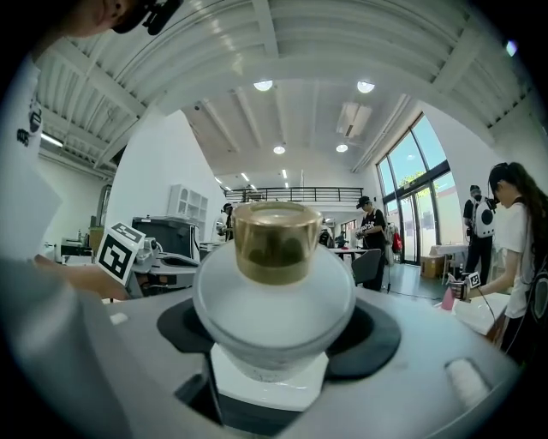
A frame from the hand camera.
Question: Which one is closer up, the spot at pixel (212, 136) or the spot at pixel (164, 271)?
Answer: the spot at pixel (164, 271)

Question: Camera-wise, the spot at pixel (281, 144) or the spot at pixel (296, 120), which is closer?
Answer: the spot at pixel (296, 120)

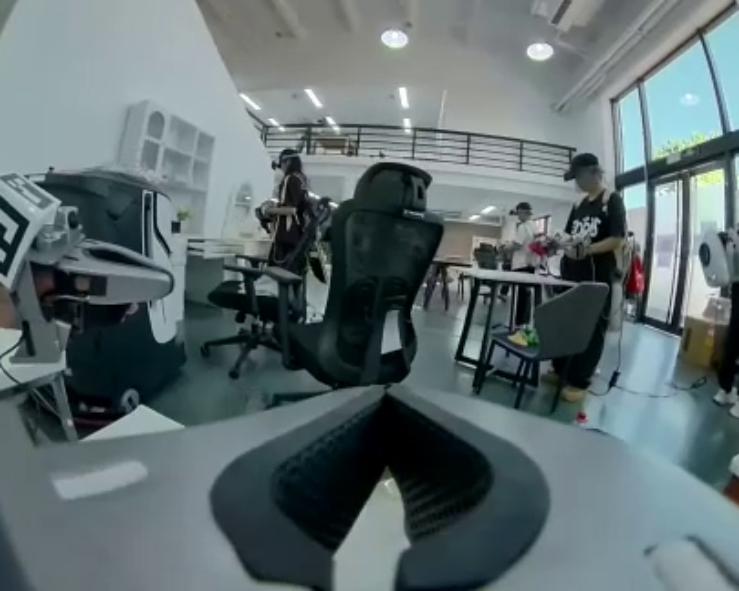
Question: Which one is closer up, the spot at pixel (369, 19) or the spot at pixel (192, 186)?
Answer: the spot at pixel (192, 186)

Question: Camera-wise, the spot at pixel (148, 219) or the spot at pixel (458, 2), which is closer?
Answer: the spot at pixel (148, 219)

